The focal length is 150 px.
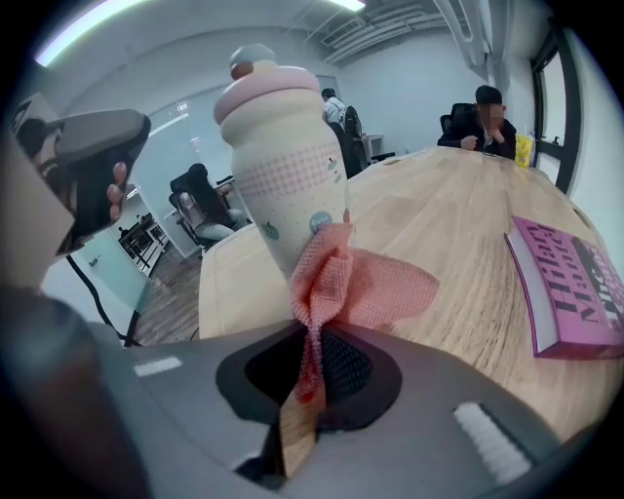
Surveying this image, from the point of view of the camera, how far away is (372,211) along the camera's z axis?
0.238 m

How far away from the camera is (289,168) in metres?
0.070

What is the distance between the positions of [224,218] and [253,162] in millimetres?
1626

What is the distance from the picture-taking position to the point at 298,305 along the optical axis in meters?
0.101

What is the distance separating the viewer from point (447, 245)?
13.9cm

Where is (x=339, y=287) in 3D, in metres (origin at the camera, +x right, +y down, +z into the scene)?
(0.018, 0.029, 0.101)

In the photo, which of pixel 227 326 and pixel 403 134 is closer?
pixel 227 326

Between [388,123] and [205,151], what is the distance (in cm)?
359.1

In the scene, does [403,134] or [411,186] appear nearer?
[411,186]

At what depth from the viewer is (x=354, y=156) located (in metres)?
1.247

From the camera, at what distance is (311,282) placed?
0.349ft

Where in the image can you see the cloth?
[352,282]

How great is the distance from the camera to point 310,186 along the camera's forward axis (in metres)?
0.077

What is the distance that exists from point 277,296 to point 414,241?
17.6 centimetres

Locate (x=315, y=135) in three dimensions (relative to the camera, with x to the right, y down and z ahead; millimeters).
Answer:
(0, -66, 75)

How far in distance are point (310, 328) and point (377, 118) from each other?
404.9 centimetres

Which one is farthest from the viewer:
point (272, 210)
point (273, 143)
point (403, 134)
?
point (403, 134)

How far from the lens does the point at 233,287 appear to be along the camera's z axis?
7.26 inches
